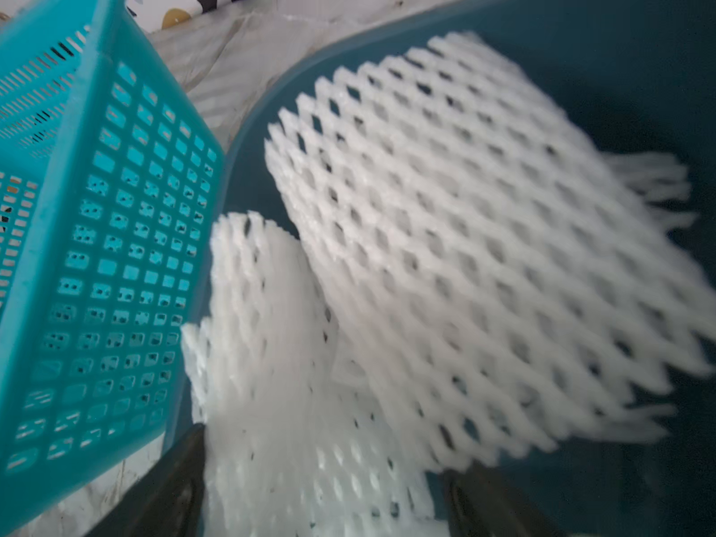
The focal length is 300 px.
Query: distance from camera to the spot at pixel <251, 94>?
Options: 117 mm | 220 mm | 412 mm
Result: 220 mm
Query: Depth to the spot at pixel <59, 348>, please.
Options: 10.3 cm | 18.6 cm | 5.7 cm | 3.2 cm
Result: 10.3 cm
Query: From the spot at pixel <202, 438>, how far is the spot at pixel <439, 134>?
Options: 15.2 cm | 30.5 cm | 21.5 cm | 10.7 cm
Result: 10.7 cm
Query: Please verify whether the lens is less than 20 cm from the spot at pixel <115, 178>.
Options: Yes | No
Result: Yes
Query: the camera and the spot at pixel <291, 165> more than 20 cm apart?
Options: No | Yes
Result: No
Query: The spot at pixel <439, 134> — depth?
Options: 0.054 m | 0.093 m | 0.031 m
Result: 0.093 m
